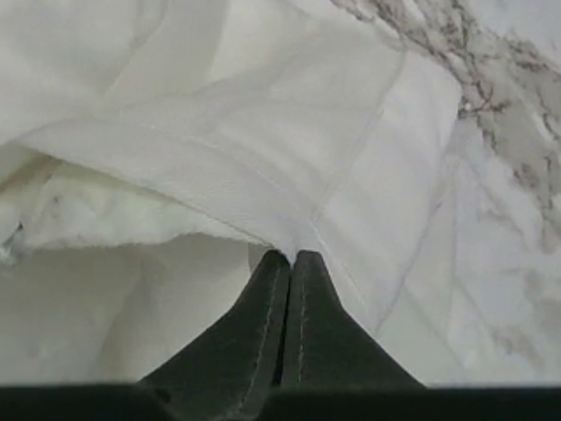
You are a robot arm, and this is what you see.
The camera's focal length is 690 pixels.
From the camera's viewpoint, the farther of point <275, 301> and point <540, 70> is point <540, 70>.
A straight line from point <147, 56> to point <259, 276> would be 20.1 centimeters long.
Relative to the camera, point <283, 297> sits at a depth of 11.4 centimeters.
